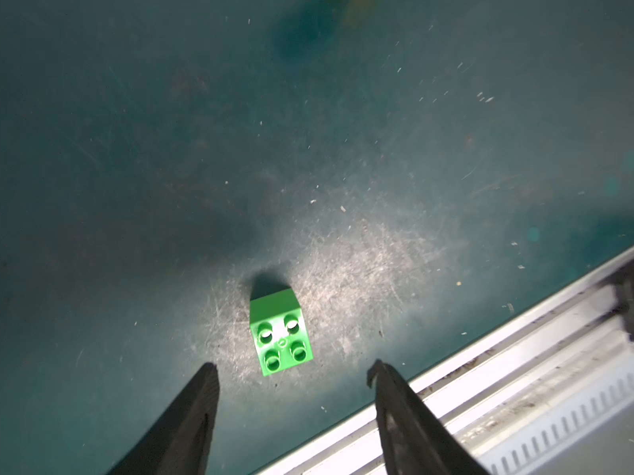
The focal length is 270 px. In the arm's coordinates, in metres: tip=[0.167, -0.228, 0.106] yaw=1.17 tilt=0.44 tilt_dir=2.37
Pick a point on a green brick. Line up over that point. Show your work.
Green brick: pixel (279, 337)
Where the gripper would land: (279, 320)
Gap right in the image ≈ -0.001 m
Gap up in the image ≈ -0.009 m
Image right, in the arm's axes = (cos(yaw), sin(yaw)) = (cos(1.17), sin(1.17)) = (0.390, 0.921)
Image up, in the arm's axes = (-sin(yaw), cos(yaw)) = (-0.921, 0.390)
Move = gap right * image right + gap up * image up = -0.001 * (0.390, 0.921) + (-0.009) * (-0.921, 0.390) = (0.008, -0.004) m
New position = tip + move = (0.167, -0.228) + (0.008, -0.004) = (0.175, -0.232) m
Length of the move = sqrt(0.008^2 + (-0.004)^2) = 0.009 m
Lined up already (within 0.02 m)? 0.009 < 0.02, so yes
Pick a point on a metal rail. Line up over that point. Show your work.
Metal rail: pixel (535, 371)
Where the gripper would land: (279, 320)
Gap right in the image ≈ 0.223 m
Gap up in the image ≈ -0.071 m
Image right, in the arm's axes = (cos(yaw), sin(yaw)) = (cos(1.17), sin(1.17)) = (0.390, 0.921)
Image up, in the arm's axes = (-sin(yaw), cos(yaw)) = (-0.921, 0.390)
Move = gap right * image right + gap up * image up = 0.223 * (0.390, 0.921) + (-0.071) * (-0.921, 0.390) = (0.152, 0.178) m
New position = tip + move = (0.167, -0.228) + (0.152, 0.178) = (0.319, -0.050) m
Length of the move = sqrt(0.152^2 + 0.178^2) = 0.234 m
Lined up already (within 0.02 m)? 0.234 >= 0.02, so no
